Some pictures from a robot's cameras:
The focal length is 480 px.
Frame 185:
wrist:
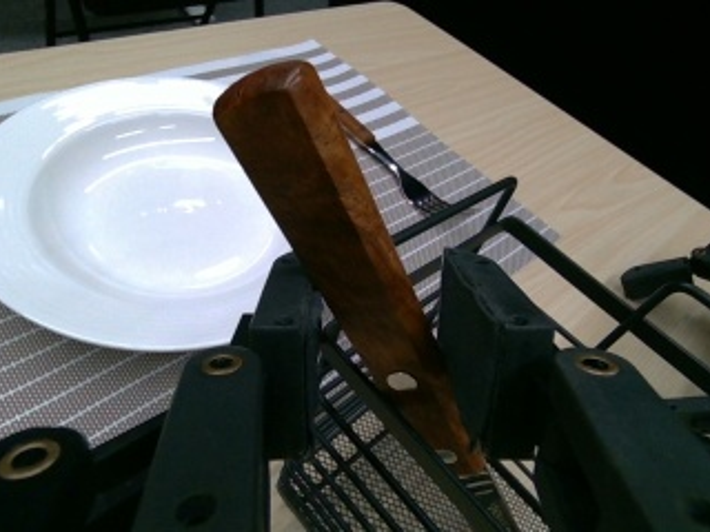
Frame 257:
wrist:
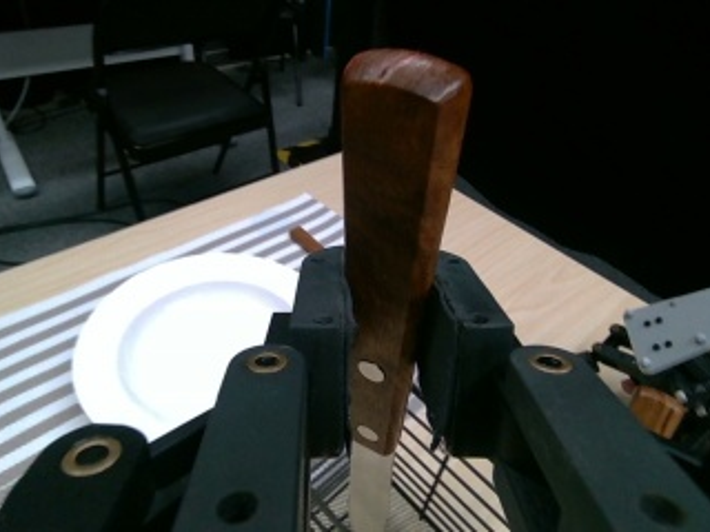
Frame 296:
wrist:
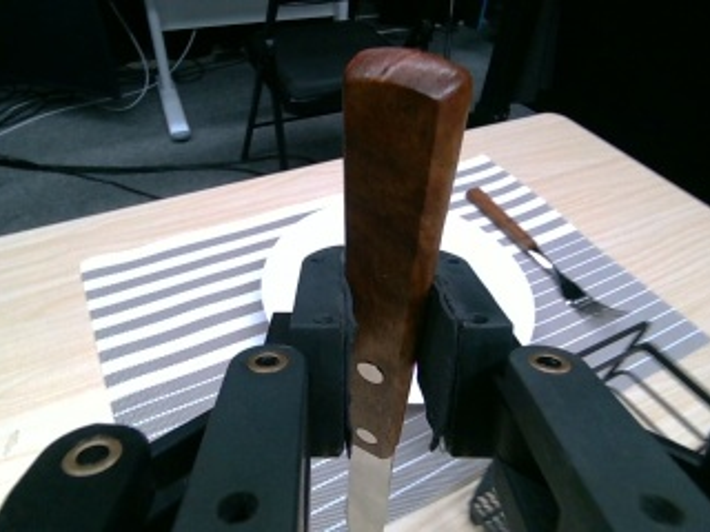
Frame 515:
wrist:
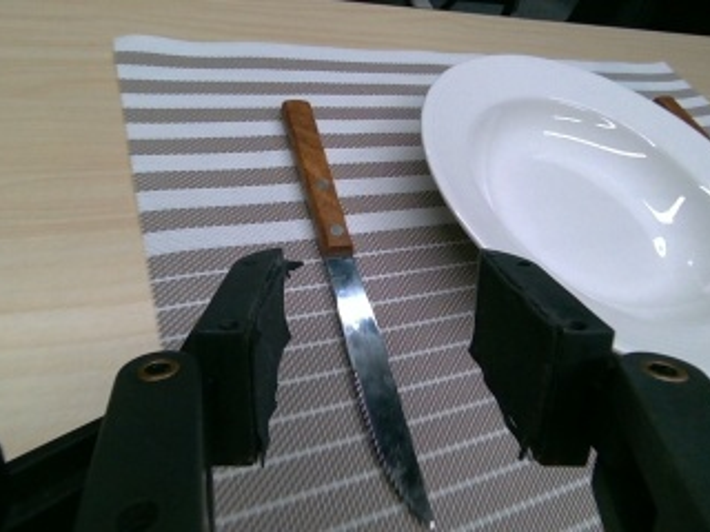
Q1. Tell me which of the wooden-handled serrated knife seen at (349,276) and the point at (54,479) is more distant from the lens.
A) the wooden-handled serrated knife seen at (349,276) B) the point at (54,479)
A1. A) the wooden-handled serrated knife seen at (349,276)

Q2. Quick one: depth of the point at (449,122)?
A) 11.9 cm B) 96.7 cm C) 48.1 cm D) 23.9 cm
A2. D) 23.9 cm

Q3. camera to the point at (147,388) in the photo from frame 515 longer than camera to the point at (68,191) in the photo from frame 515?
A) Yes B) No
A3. B) No

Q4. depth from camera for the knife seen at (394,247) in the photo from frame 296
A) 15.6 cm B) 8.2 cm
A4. B) 8.2 cm

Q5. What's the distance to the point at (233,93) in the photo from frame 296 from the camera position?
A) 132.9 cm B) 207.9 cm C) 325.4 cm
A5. B) 207.9 cm

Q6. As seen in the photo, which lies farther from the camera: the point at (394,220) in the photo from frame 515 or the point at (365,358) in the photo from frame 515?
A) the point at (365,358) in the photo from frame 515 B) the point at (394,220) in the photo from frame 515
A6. B) the point at (394,220) in the photo from frame 515

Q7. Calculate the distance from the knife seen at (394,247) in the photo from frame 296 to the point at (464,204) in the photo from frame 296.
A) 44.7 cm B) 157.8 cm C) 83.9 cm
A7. A) 44.7 cm

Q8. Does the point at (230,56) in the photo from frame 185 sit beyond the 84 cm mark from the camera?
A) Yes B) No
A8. B) No

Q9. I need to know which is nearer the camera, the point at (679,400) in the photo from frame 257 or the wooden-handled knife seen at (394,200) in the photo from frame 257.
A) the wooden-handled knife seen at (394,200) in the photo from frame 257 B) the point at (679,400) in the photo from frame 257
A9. A) the wooden-handled knife seen at (394,200) in the photo from frame 257

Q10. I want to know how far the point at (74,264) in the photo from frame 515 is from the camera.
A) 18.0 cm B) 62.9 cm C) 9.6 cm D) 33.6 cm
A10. A) 18.0 cm

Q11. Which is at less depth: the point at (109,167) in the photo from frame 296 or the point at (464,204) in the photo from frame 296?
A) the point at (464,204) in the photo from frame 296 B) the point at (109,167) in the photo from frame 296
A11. A) the point at (464,204) in the photo from frame 296

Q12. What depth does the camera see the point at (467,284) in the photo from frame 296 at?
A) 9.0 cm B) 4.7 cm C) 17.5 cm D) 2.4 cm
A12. A) 9.0 cm

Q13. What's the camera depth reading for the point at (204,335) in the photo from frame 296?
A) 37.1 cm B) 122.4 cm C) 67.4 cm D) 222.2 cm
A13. A) 37.1 cm

